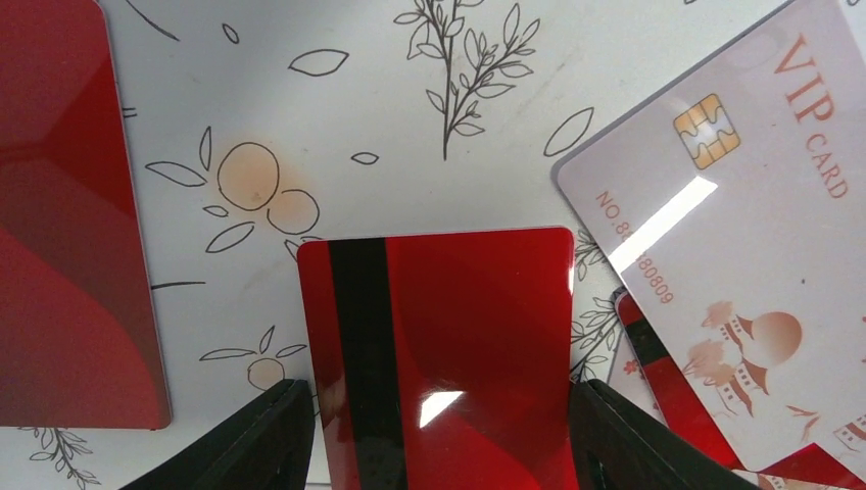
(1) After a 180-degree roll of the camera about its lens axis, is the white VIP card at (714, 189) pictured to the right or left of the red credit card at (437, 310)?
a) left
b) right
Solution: a) left
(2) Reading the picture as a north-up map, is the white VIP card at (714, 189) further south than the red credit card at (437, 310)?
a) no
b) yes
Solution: a) no
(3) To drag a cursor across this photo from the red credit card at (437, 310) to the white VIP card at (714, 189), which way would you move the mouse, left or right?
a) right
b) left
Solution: a) right
